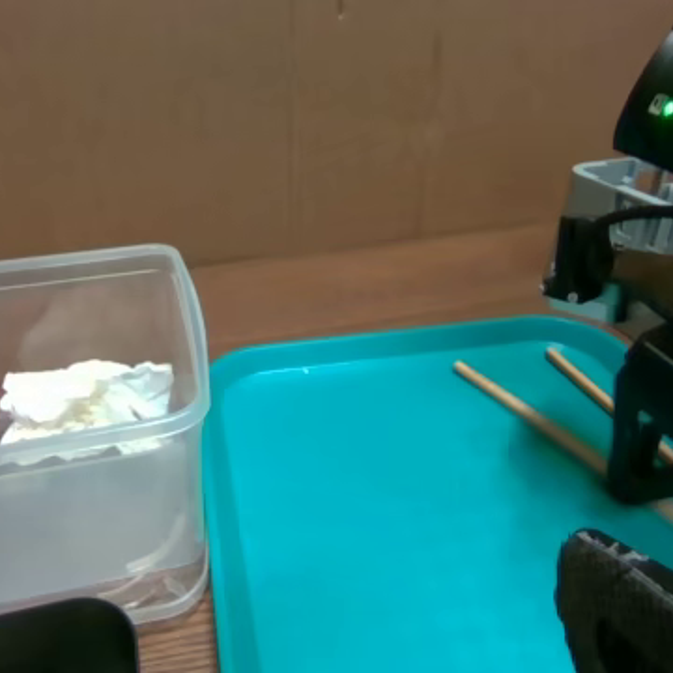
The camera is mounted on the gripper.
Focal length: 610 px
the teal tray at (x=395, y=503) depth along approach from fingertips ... 18 centimeters
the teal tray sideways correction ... right: 7 centimeters
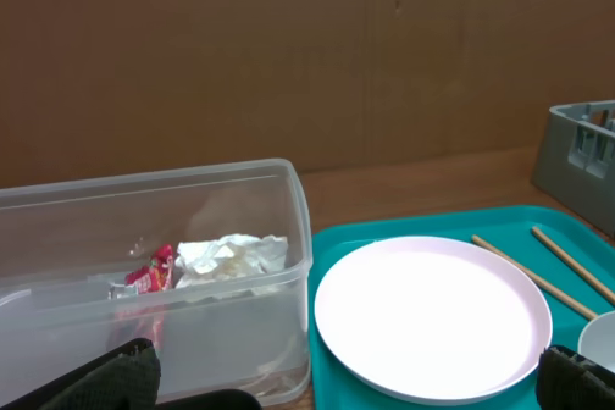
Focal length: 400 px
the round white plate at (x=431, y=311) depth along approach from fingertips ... 20 centimeters
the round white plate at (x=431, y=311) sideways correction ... right: 7 centimeters
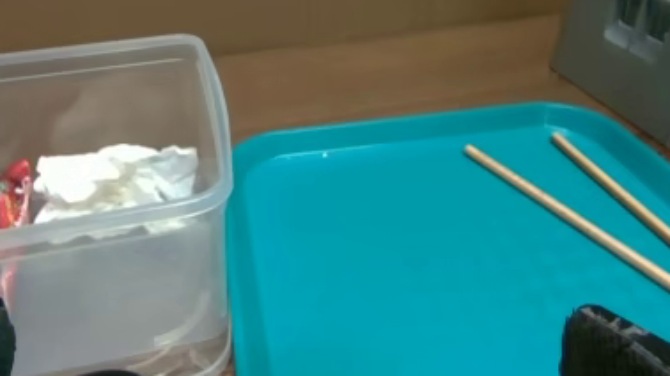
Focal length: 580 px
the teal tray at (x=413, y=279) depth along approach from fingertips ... 19 centimeters
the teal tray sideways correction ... right: 7 centimeters
